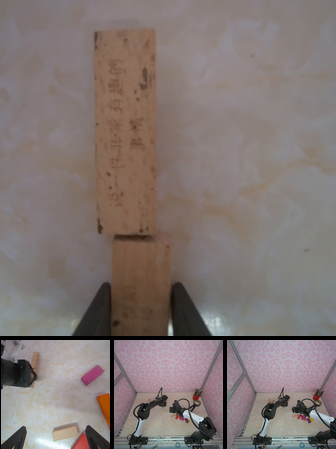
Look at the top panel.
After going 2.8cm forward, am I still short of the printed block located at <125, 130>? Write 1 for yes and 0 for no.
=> 0
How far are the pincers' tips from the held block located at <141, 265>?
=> 2.4cm, roughly.
